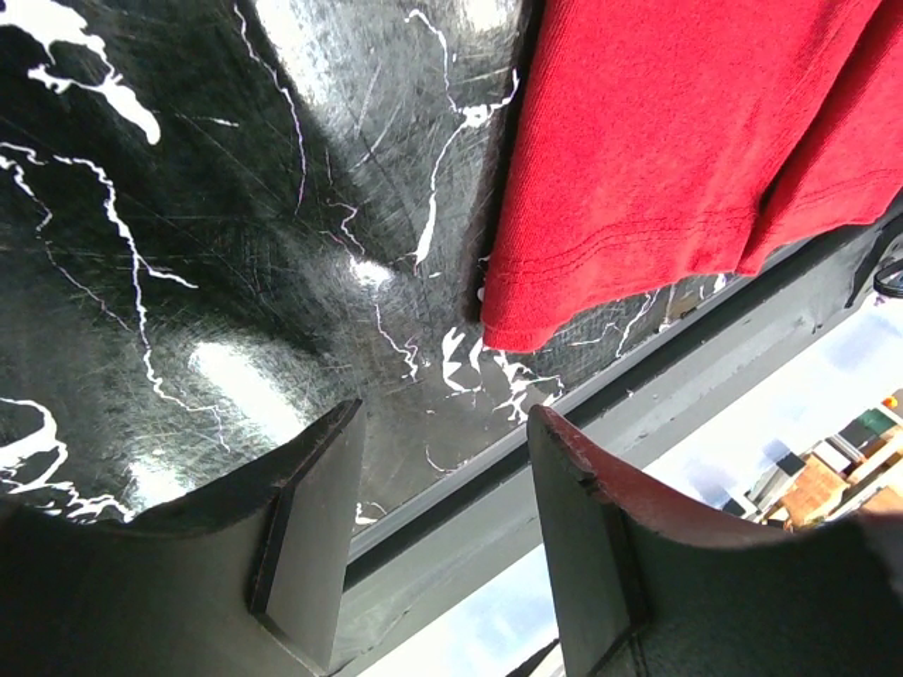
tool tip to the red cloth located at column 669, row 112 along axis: 6.4 centimetres
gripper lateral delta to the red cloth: right by 6.1 centimetres
